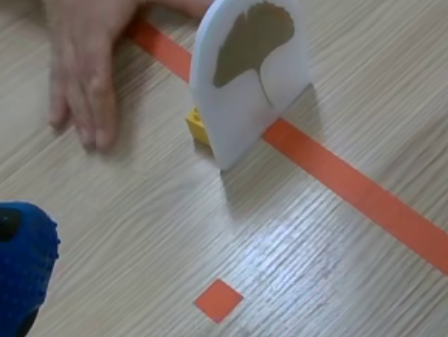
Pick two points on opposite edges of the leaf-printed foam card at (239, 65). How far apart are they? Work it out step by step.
True size ≈ 8.0 cm
Edges: (199, 108), (296, 6)
Size in pixels = sqrt((296 - 199)^2 + (108 - 6)^2) = 141 px
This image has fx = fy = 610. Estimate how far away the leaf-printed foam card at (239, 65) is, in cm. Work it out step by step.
Distance from the camera = focal length * true size / size in pixels = 610 * 8.0 / 141 = 34.6 cm
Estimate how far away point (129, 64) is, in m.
0.424
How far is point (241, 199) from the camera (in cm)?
35.3
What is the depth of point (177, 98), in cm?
40.0
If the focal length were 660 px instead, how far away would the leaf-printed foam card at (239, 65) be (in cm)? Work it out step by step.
Distance from the camera = focal length * true size / size in pixels = 660 * 8.0 / 141 = 37.4 cm
